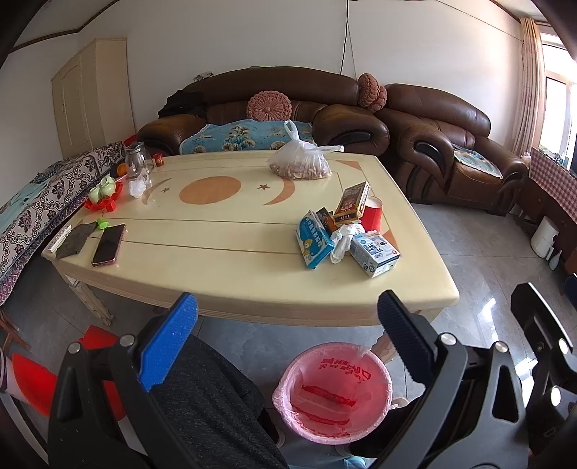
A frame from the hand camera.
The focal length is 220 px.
the point at (242,213) further than 10 in from cam
Return a boolean.
true

What is the direct line distance between the point at (329,137) and the point at (451,131) (inches)? Tell me briefly.
Roughly 52.8 in in a straight line.

How far apart are the point at (296,359) and the point at (444,83) in real space, point to point (inches)? Tell me briefly.
~103.8 in

what depth is the point at (451,131) at
Use inches. Tell me briefly.
59.2 in.

Camera-to-point at (373,409) range (inches)? Tell me briefly.
14.7 in or so.

At what distance from the camera does the point at (329,137) appear (inches)? Tell me briefly.
About 50.3 in from the camera.

